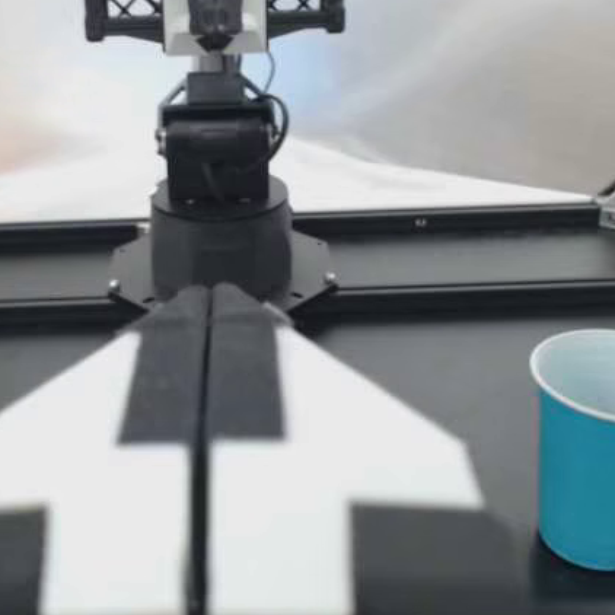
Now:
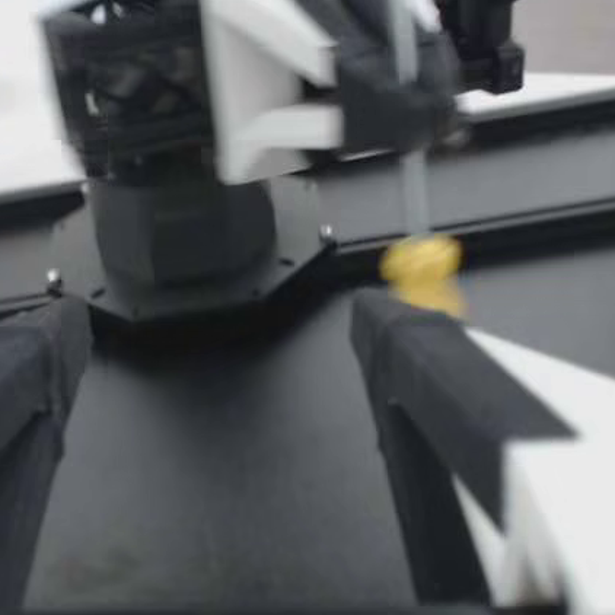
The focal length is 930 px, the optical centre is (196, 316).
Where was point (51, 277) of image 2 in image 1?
[112, 284]
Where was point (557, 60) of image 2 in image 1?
[536, 177]
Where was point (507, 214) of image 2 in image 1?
[473, 283]
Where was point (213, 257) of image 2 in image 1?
[240, 283]
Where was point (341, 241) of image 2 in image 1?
[341, 286]
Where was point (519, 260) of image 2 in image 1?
[477, 317]
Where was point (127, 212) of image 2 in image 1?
[179, 239]
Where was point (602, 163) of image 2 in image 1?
[556, 257]
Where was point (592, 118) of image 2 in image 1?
[555, 223]
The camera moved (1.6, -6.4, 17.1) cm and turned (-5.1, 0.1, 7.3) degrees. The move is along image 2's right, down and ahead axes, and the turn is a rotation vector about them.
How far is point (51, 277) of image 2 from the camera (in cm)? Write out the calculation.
Match in image 1: (112, 284)
Lens distortion: small
With the camera's turn undone = (112, 284) rotated by (5.1, -0.1, -7.3) degrees = (101, 212)
Parallax in y = 212 − 277 = -65 px
Pixels from centre = 212 − 316 = -104 px
Depth = (focal length × move down − pixels from centre × move ahead) ÷ parallax = (930 × (-6.4) − (-104) × 17.1) ÷ (-65) = (-5952 − (-1778.4)) ÷ (-65) = -4173.6 ÷ (-65) = 64.2 cm
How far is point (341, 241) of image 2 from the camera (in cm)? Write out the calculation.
Match in image 1: (341, 286)
Lens distortion: small
With the camera's turn undone = (341, 286) rotated by (5.1, -0.1, -7.3) degrees = (330, 185)
Parallax in y = 185 − 241 = -56 px
Pixels from centre = 185 − 316 = -131 px
Depth = (focal length × move down − pixels from centre × move ahead) ÷ parallax = (930 × (-6.4) − (-131) × 17.1) ÷ (-56) = (-5952 − (-2240.1)) ÷ (-56) = -3711.9 ÷ (-56) = 66.3 cm
